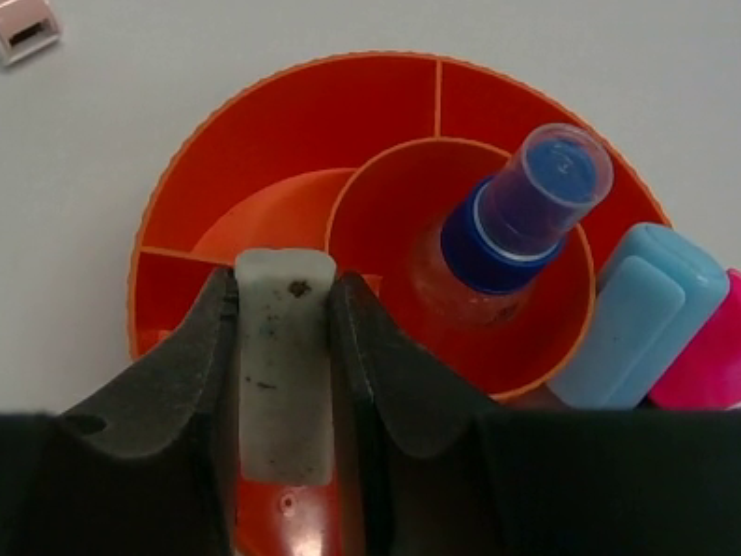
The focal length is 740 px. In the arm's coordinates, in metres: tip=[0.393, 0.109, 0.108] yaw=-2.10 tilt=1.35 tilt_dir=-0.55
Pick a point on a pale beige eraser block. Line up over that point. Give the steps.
Pale beige eraser block: at (286, 368)
Going straight down, the gripper lands at: (288, 291)
Error right in the image: about 0.000 m
Error up in the image: about -0.015 m
Image right, in the arm's axes = (cos(yaw), sin(yaw)) = (cos(-2.10), sin(-2.10)) = (-0.505, -0.863)
Image up, in the arm's axes = (-sin(yaw), cos(yaw)) = (0.863, -0.505)
Move = error right * image right + error up * image up = 0.000 * (-0.505, -0.863) + (-0.015) * (0.863, -0.505) = (-0.013, 0.008) m
New position = tip + move = (0.393, 0.109) + (-0.013, 0.008) = (0.380, 0.117) m
Distance to move = sqrt((-0.013)^2 + 0.008^2) = 0.015 m
Lined up to begin with (within 0.02 m)? 0.015 < 0.02, so yes
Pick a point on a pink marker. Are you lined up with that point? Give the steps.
Pink marker: at (738, 349)
Going straight down, the gripper lands at: (288, 291)
Error right in the image: about 0.093 m
Error up in the image: about -0.010 m
Image right, in the arm's axes = (cos(yaw), sin(yaw)) = (cos(-2.10), sin(-2.10)) = (-0.505, -0.863)
Image up, in the arm's axes = (-sin(yaw), cos(yaw)) = (0.863, -0.505)
Move = error right * image right + error up * image up = 0.093 * (-0.505, -0.863) + (-0.010) * (0.863, -0.505) = (-0.056, -0.075) m
New position = tip + move = (0.393, 0.109) + (-0.056, -0.075) = (0.337, 0.034) m
Distance to move = sqrt((-0.056)^2 + (-0.075)^2) = 0.094 m
Lined up (within 0.02 m)? 0.094 >= 0.02, so no
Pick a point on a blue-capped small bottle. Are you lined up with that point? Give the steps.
Blue-capped small bottle: at (514, 217)
Going straight down, the gripper lands at: (288, 291)
Error right in the image: about 0.039 m
Error up in the image: about 0.007 m
Image right, in the arm's axes = (cos(yaw), sin(yaw)) = (cos(-2.10), sin(-2.10)) = (-0.505, -0.863)
Image up, in the arm's axes = (-sin(yaw), cos(yaw)) = (0.863, -0.505)
Move = error right * image right + error up * image up = 0.039 * (-0.505, -0.863) + 0.007 * (0.863, -0.505) = (-0.014, -0.037) m
New position = tip + move = (0.393, 0.109) + (-0.014, -0.037) = (0.379, 0.072) m
Distance to move = sqrt((-0.014)^2 + (-0.037)^2) = 0.040 m
Lined up (within 0.02 m)? 0.040 >= 0.02, so no
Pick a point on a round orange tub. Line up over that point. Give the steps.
Round orange tub: at (254, 144)
Going straight down, the gripper lands at: (288, 291)
Error right in the image: about -0.006 m
Error up in the image: about 0.067 m
Image right, in the arm's axes = (cos(yaw), sin(yaw)) = (cos(-2.10), sin(-2.10)) = (-0.505, -0.863)
Image up, in the arm's axes = (-sin(yaw), cos(yaw)) = (0.863, -0.505)
Move = error right * image right + error up * image up = -0.006 * (-0.505, -0.863) + 0.067 * (0.863, -0.505) = (0.061, -0.029) m
New position = tip + move = (0.393, 0.109) + (0.061, -0.029) = (0.454, 0.080) m
Distance to move = sqrt(0.061^2 + (-0.029)^2) = 0.068 m
Lined up to begin with (within 0.02 m)? 0.068 >= 0.02, so no
